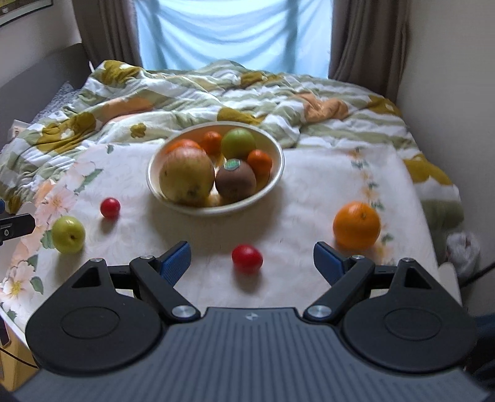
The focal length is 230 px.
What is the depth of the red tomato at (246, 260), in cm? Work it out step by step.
True span ≈ 3.1 cm
Edge pixels: (232, 260), (263, 260)
Span in pixels = 263 - 232 = 31 px
Depth = focal length · true span / span in pixels = 230 · 3.1 / 31 = 23.0 cm
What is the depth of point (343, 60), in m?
1.095
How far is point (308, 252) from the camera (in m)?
0.248
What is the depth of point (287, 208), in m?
0.291
